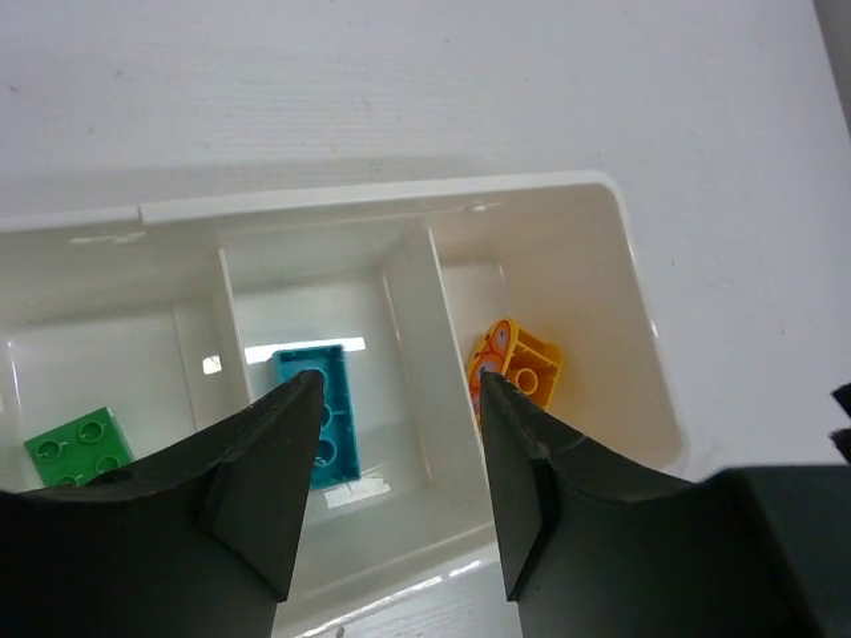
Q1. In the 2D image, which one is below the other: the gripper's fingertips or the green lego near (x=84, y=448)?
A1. the green lego near (x=84, y=448)

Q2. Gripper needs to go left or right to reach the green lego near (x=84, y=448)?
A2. left

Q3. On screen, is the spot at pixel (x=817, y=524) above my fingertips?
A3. no

